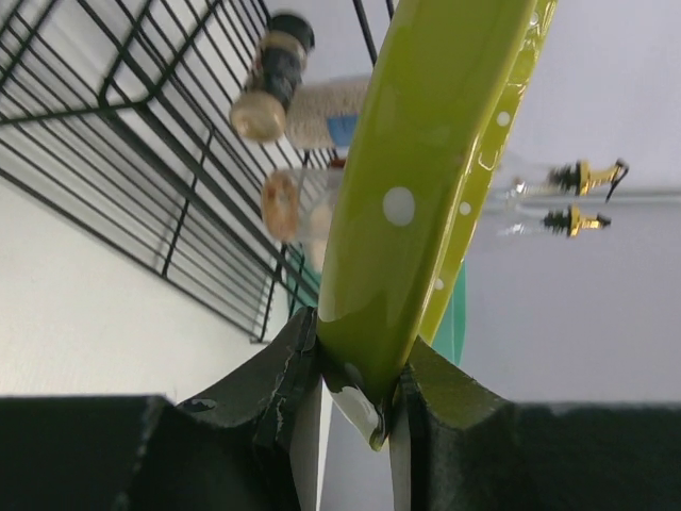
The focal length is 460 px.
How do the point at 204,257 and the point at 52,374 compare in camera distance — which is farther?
the point at 204,257

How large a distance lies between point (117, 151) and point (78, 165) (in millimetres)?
41

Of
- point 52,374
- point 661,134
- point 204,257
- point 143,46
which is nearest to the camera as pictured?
point 52,374

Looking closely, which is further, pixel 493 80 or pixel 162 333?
pixel 162 333

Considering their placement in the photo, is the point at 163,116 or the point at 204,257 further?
the point at 204,257

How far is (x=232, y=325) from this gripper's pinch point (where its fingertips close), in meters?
0.47

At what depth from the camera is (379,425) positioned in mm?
110

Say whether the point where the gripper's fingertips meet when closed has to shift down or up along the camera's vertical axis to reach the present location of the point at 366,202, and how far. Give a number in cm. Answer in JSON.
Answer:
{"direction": "up", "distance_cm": 3.0}

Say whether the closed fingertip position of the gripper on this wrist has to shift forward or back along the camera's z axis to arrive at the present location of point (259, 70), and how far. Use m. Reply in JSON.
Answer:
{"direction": "forward", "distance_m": 0.206}

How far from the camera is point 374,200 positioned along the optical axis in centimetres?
9.1

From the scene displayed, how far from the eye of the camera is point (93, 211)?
39.4cm

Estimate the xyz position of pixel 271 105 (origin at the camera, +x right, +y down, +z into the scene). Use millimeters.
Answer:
(-51, -112, 348)

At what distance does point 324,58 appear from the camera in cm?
69.8

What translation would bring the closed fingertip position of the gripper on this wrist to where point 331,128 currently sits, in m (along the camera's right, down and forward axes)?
(-0.013, -0.130, 0.253)

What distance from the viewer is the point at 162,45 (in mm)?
467

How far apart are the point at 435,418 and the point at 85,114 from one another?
0.24m

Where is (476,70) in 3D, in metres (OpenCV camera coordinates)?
(0.024, -0.032, 0.079)

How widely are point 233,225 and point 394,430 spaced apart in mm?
513

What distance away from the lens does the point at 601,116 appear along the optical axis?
747mm

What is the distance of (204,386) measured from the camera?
538mm

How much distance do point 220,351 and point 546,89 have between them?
61.5 cm

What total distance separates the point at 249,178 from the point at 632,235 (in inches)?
31.10

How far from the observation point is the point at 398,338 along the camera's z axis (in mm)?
99

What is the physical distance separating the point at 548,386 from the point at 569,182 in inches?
22.68

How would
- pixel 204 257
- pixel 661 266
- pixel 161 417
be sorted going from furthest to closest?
1. pixel 661 266
2. pixel 204 257
3. pixel 161 417

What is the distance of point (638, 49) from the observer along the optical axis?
61.0 cm

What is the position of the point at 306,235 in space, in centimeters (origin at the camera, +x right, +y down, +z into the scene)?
(-2.9, -1.7, 41.1)
